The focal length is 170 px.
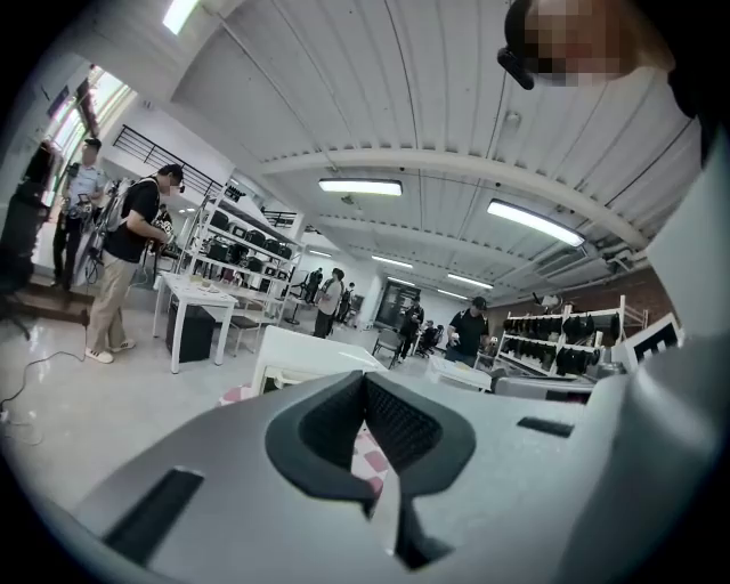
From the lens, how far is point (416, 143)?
1.463m

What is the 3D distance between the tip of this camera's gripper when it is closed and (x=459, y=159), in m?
2.113

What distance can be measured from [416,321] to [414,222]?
2252 mm

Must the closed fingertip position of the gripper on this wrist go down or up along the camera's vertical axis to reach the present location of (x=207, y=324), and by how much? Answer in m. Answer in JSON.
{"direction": "down", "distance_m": 0.319}

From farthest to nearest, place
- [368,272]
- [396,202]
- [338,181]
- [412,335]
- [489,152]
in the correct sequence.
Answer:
[368,272] > [412,335] > [396,202] > [338,181] > [489,152]

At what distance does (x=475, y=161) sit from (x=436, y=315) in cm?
458.9

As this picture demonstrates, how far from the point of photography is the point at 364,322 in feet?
17.695

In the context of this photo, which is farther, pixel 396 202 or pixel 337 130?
pixel 396 202

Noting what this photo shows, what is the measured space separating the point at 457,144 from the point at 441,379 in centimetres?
241.4

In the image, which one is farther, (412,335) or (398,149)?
(412,335)

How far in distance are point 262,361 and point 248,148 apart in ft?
11.252

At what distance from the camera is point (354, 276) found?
5642 millimetres

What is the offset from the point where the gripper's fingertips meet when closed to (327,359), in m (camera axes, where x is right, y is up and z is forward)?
(-0.119, -0.170, 0.397)

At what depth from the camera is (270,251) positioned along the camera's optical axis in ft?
9.389

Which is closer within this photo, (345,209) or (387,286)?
(345,209)

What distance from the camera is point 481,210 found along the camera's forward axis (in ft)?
6.888

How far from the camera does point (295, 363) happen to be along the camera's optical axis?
0.407m

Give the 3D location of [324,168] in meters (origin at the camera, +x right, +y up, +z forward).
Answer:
(-0.609, 1.888, 2.328)

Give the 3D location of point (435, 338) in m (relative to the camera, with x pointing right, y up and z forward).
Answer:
(2.272, -1.574, 5.093)

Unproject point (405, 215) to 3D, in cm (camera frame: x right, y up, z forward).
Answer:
(79.0, 139.0, 303.2)

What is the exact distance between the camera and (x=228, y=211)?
223.7cm

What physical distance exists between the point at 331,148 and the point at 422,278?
4.314m

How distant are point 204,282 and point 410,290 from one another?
5090 mm

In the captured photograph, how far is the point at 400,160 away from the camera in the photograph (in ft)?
5.170

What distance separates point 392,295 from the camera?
18.210ft

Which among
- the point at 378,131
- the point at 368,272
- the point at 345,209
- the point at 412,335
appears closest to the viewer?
the point at 378,131

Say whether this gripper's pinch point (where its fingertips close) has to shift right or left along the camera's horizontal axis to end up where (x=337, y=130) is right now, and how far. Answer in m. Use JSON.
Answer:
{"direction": "left", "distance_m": 0.315}
